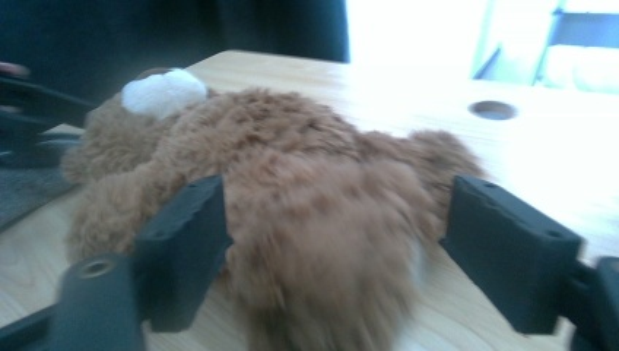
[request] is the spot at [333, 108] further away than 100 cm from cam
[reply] no
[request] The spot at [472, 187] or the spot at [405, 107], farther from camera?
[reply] the spot at [405, 107]
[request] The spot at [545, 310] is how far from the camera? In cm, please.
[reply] 6.7 cm
